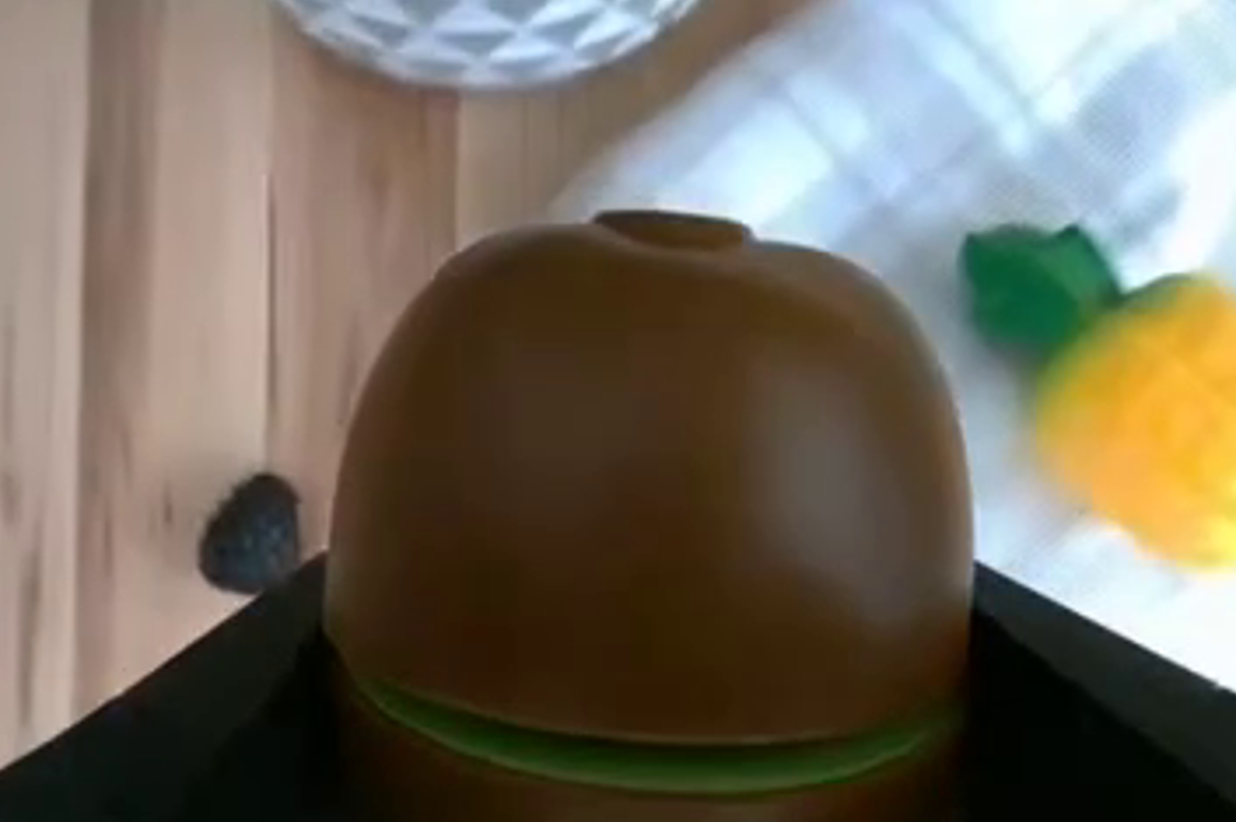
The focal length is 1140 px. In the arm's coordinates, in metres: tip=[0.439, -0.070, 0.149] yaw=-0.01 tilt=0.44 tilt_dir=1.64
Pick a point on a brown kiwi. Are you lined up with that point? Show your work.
Brown kiwi: at (646, 599)
Going straight down, the gripper lands at: (651, 599)
Gap right in the image ≈ -0.003 m
Gap up in the image ≈ 0.003 m
Image right, in the arm's axes = (cos(yaw), sin(yaw)) = (cos(-0.01), sin(-0.01)) = (1.000, -0.010)
Image up, in the arm's axes = (-sin(yaw), cos(yaw)) = (0.010, 1.000)
Move = gap right · image right + gap up · image up = -0.003 · (1.000, -0.010) + 0.003 · (0.010, 1.000) = (-0.003, 0.003) m
Target = tip + move = (0.439, -0.070) + (-0.003, 0.003) = (0.436, -0.067) m
Distance to move = √((-0.003)² + 0.003²) = 0.004 m
Lined up (within 0.02 m)? 0.004 < 0.02, so yes
